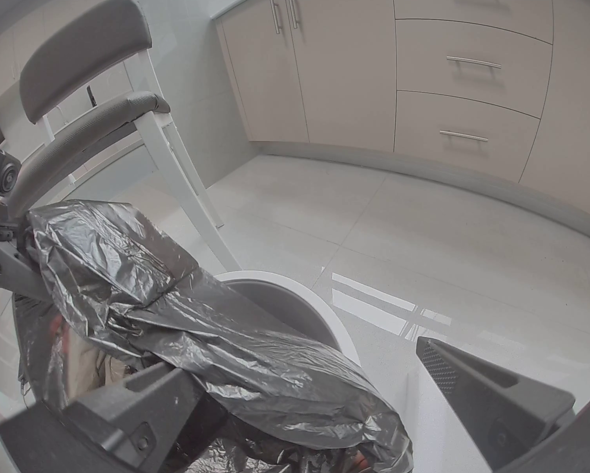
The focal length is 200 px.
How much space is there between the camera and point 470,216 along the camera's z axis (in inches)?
20.11

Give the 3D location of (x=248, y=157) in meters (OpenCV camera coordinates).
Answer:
(-0.276, -0.456, 1.133)

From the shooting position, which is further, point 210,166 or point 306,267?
point 210,166

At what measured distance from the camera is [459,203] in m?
0.559

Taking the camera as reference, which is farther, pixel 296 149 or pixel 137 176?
pixel 296 149

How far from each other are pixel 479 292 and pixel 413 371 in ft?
0.818

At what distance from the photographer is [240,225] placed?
70.6 cm

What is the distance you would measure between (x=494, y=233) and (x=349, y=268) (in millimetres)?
475

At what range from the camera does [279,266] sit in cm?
53.7

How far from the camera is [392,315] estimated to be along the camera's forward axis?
14.71 inches

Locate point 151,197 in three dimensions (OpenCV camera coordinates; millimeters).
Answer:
(-907, -241, 1131)

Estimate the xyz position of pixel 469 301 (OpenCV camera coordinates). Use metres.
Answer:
(0.382, 0.144, 0.339)

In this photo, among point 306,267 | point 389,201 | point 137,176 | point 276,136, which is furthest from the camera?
point 276,136

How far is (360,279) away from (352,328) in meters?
0.120

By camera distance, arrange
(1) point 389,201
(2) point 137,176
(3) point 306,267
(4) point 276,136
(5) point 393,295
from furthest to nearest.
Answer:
(4) point 276,136 > (1) point 389,201 > (3) point 306,267 > (5) point 393,295 > (2) point 137,176

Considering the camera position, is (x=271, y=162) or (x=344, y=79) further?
(x=271, y=162)

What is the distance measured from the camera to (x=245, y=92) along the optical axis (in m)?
0.869

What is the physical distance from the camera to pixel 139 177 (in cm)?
22.5

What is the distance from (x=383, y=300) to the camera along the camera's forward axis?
1.321 feet

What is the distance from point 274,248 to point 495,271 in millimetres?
609

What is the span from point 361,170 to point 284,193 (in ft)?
1.140

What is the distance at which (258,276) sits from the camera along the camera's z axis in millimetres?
209

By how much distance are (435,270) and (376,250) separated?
0.159m
